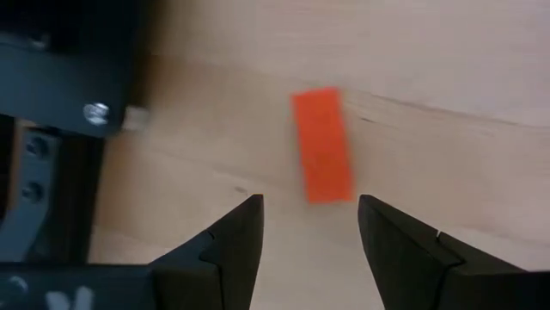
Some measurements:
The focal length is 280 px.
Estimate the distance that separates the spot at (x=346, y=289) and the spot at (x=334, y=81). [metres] approx 0.099 metres
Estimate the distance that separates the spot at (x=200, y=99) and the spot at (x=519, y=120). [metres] approx 0.142 metres
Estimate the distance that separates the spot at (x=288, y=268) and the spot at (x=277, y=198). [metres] approx 0.035 metres
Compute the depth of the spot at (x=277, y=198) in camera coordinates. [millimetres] 134 millimetres from the camera.
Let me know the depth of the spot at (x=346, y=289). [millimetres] It's about 133 millimetres away.
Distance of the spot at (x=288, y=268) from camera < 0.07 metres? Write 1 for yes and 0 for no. 0
